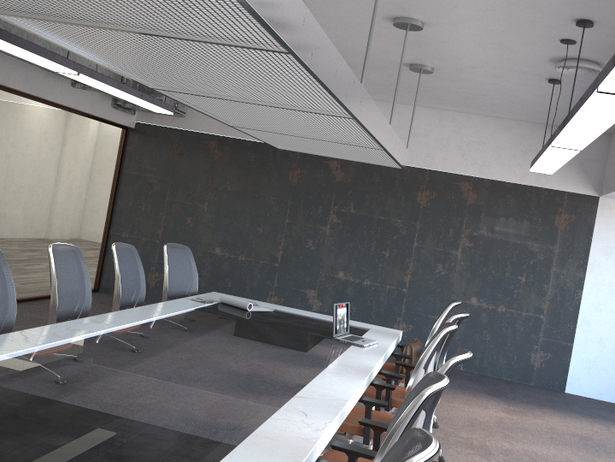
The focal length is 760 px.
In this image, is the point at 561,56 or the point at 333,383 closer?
the point at 333,383

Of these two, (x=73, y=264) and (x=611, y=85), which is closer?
(x=611, y=85)

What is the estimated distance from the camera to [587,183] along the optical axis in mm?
9690

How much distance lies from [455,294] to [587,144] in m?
5.33

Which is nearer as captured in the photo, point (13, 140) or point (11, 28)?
point (11, 28)

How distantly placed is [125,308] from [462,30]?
355 cm

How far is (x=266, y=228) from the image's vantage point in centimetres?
1059

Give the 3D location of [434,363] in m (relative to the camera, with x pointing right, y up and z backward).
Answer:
(0.98, -1.02, -5.88)

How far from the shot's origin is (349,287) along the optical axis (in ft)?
33.9

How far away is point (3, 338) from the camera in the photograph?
13.4 feet

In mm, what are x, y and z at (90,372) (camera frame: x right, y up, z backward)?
(-1053, -687, -3713)

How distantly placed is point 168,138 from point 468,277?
4.65 m

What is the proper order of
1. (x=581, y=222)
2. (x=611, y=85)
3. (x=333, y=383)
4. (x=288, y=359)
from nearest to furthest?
(x=611, y=85), (x=333, y=383), (x=288, y=359), (x=581, y=222)

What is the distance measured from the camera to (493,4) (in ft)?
17.2

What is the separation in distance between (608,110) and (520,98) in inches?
191

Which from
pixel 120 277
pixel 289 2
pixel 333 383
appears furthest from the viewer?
pixel 120 277

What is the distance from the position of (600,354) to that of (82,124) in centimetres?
729

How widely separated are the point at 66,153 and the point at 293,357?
19.0ft

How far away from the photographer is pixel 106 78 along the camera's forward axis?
650 centimetres

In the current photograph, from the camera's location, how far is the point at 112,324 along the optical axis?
4.97m

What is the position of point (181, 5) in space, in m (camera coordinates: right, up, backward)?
(-0.43, 0.76, -2.55)

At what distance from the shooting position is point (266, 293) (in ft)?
34.7

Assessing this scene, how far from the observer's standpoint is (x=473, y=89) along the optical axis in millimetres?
8337
